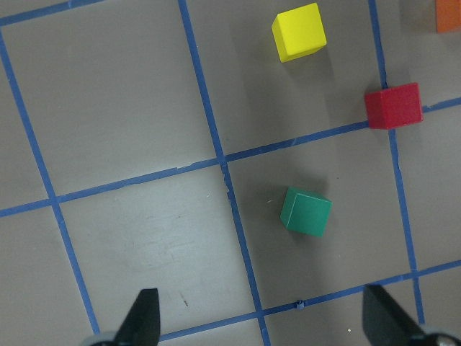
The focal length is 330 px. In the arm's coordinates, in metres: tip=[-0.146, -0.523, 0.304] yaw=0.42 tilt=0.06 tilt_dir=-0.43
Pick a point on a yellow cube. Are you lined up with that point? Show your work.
Yellow cube: pixel (298, 30)
Going straight down, the gripper lands at: (232, 181)
Error right in the picture ≈ 0.079 m
Error up in the picture ≈ 0.191 m
Picture right, in the arm's axes = (cos(yaw), sin(yaw)) = (cos(0.42), sin(0.42)) = (0.913, 0.408)
Picture up, in the arm's axes = (-sin(yaw), cos(yaw)) = (-0.408, 0.913)
Move = error right × picture right + error up × picture up = 0.079 × (0.913, 0.408) + 0.191 × (-0.408, 0.913) = (-0.006, 0.207) m
Goal = tip + move = (-0.146, -0.523) + (-0.006, 0.207) = (-0.152, -0.316) m
Distance to move = √((-0.006)² + 0.207²) = 0.207 m
Lined up (within 0.02 m)? 0.207 ≥ 0.02, so no
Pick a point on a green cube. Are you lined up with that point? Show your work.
Green cube: pixel (305, 214)
Going straight down, the gripper lands at: (232, 181)
Error right in the picture ≈ 0.092 m
Error up in the picture ≈ -0.035 m
Picture right, in the arm's axes = (cos(yaw), sin(yaw)) = (cos(0.42), sin(0.42)) = (0.913, 0.408)
Picture up, in the arm's axes = (-sin(yaw), cos(yaw)) = (-0.408, 0.913)
Move = error right × picture right + error up × picture up = 0.092 × (0.913, 0.408) + (-0.035) × (-0.408, 0.913) = (0.098, 0.006) m
Goal = tip + move = (-0.146, -0.523) + (0.098, 0.006) = (-0.048, -0.517) m
Distance to move = √(0.098² + 0.006²) = 0.098 m
Lined up (within 0.02 m)? 0.098 ≥ 0.02, so no
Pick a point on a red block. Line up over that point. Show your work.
Red block: pixel (392, 107)
Going straight down, the gripper lands at: (232, 181)
Error right in the picture ≈ 0.200 m
Error up in the picture ≈ 0.099 m
Picture right, in the arm's axes = (cos(yaw), sin(yaw)) = (cos(0.42), sin(0.42)) = (0.913, 0.408)
Picture up, in the arm's axes = (-sin(yaw), cos(yaw)) = (-0.408, 0.913)
Move = error right × picture right + error up × picture up = 0.200 × (0.913, 0.408) + 0.099 × (-0.408, 0.913) = (0.142, 0.172) m
Goal = tip + move = (-0.146, -0.523) + (0.142, 0.172) = (-0.004, -0.351) m
Distance to move = √(0.142² + 0.172²) = 0.223 m
Lined up to begin with (within 0.02 m)? 0.223 ≥ 0.02, so no
